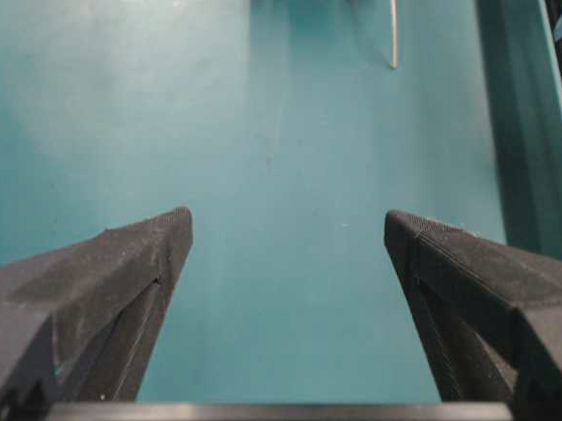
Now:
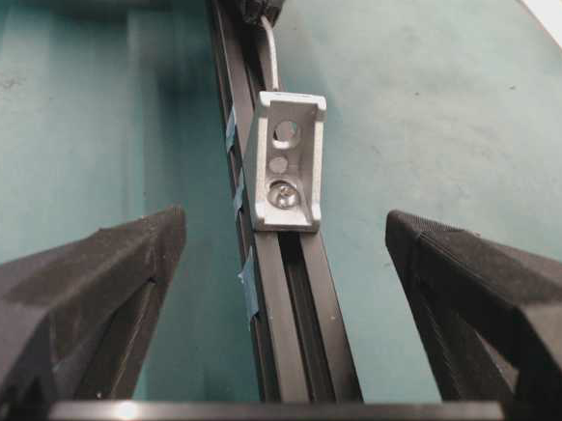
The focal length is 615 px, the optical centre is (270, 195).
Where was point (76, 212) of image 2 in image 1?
[436, 84]
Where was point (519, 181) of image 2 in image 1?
out of view
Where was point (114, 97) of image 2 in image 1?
out of view
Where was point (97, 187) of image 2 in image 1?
[447, 64]
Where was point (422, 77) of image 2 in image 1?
out of view
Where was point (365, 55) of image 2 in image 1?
out of view
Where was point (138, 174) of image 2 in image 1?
[476, 52]
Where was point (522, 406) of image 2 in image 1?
on the gripper
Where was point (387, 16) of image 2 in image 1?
out of view
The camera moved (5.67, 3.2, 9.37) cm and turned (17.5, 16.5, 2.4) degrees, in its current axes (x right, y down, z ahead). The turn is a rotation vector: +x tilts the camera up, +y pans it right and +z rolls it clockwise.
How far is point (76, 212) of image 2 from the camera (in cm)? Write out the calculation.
Same point in image 1: (436, 84)
Lens distortion: small
With the camera's turn undone = (436, 84) rotated by (-17.5, -16.5, -2.4) degrees = (252, 272)
Parallax in x = 252 - 76 = 176 px
Pixels from centre = 252 - 270 = -18 px
Depth = (focal length × move right - pixels from centre × move ahead) / parallax = (615 × 5.67 - (-18) × 9.37) / 176 = (3487.05 - (-168.66)) / 176 = 3655.71 / 176 = 20.8 cm
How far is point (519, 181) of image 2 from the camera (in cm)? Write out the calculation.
Same point in image 1: out of view, so can't triangulate
Depth by eye ≈ 26.4 cm
